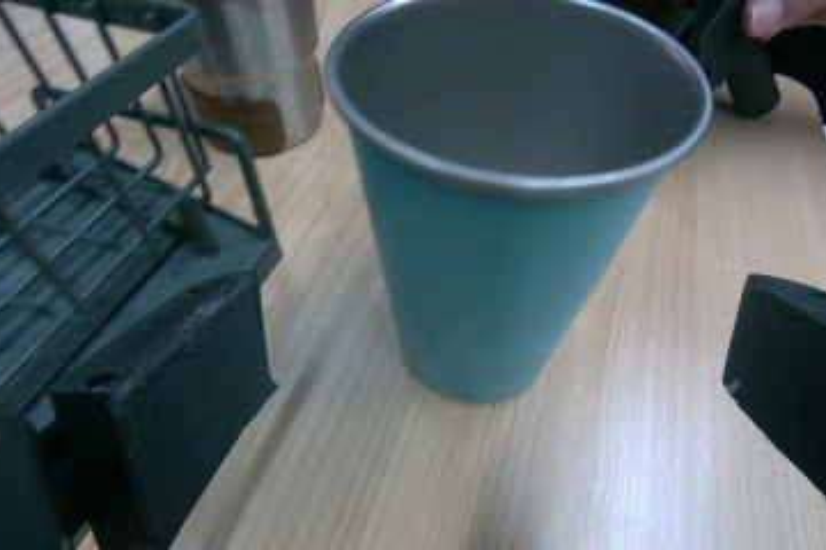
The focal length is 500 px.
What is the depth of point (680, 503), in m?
0.162
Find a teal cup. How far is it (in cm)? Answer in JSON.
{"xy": [526, 106], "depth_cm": 15.9}
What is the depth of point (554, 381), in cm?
18.8
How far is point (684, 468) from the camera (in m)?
0.169
